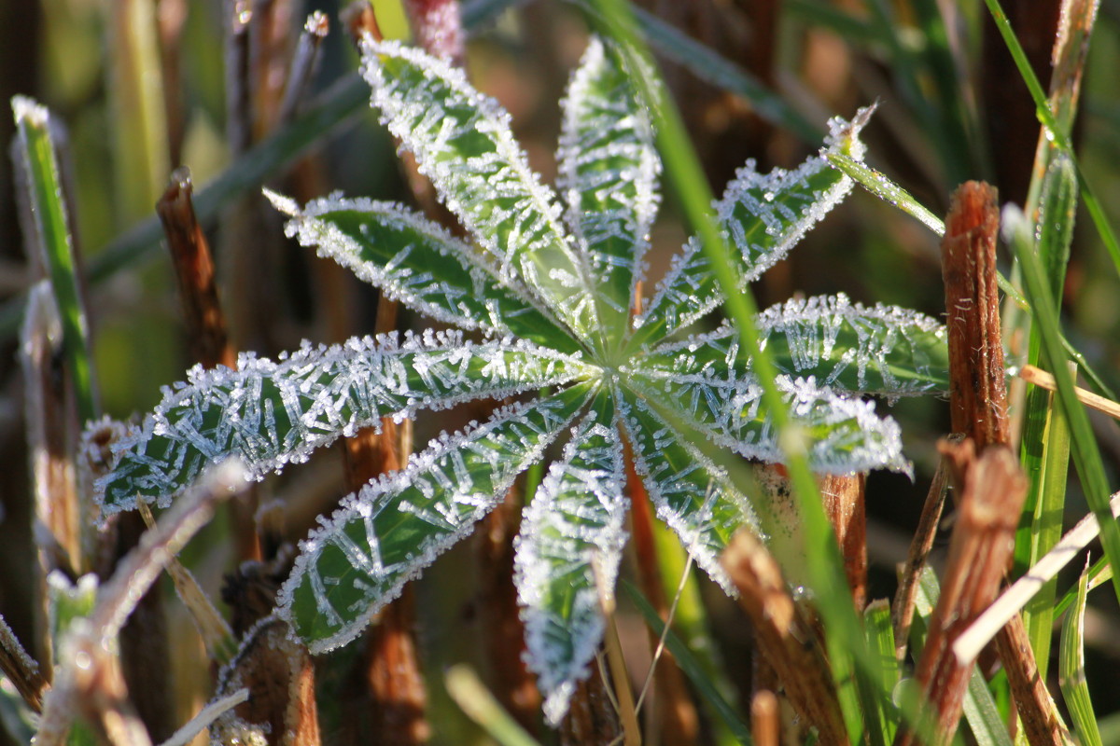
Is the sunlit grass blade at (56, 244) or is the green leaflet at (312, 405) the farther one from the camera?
The more distant is the sunlit grass blade.
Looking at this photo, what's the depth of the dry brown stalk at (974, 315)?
11.3cm.
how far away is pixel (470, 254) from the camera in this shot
Estimated at 12.5cm.
